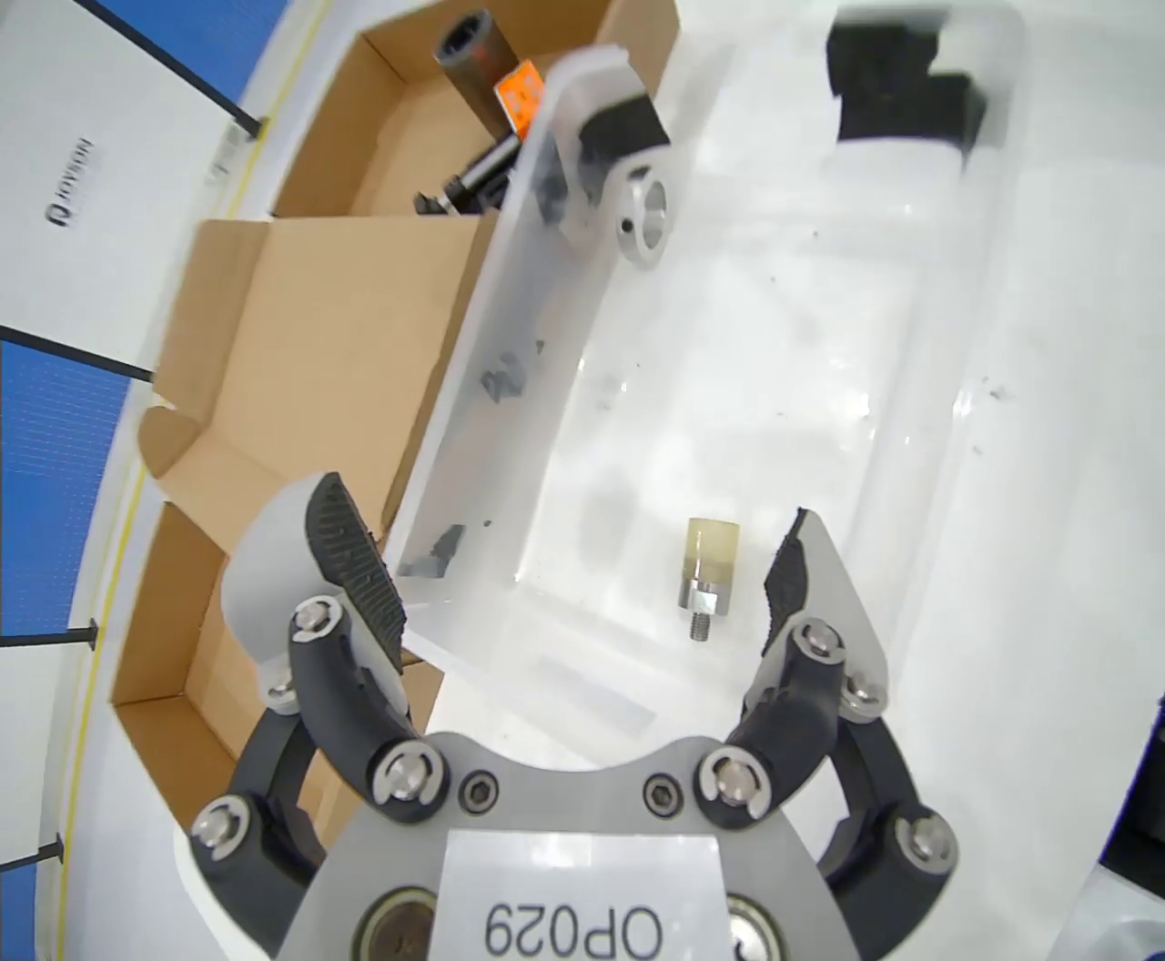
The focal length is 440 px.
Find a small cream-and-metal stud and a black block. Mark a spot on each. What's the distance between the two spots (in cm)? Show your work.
Small cream-and-metal stud: pixel (707, 572), depth: about 21.3 cm
Black block: pixel (896, 88), depth: about 16.1 cm
Gap across the image: about 21.5 cm
Depth gap = 21.3 - 16.1 = 5.2 cm
Straight-line distance = sqrt(gap across the image^2 + depth gap^2) = sqrt(21.5^2 + 5.2^2) = 22.1 cm
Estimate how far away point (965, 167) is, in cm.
17.5
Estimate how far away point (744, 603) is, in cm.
22.0
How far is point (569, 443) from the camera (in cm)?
27.8
